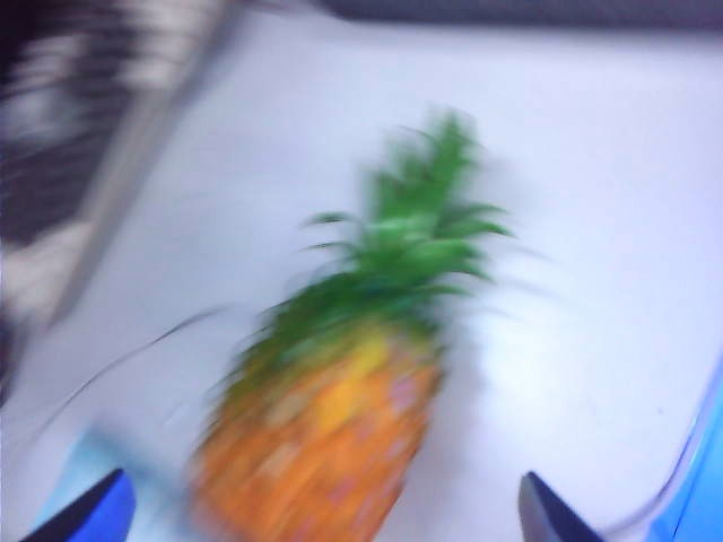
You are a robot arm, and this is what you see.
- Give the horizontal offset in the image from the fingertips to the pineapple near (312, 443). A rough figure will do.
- left: 17 mm
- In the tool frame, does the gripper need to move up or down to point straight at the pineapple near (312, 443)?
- down
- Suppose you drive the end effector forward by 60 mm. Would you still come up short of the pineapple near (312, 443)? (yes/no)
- yes
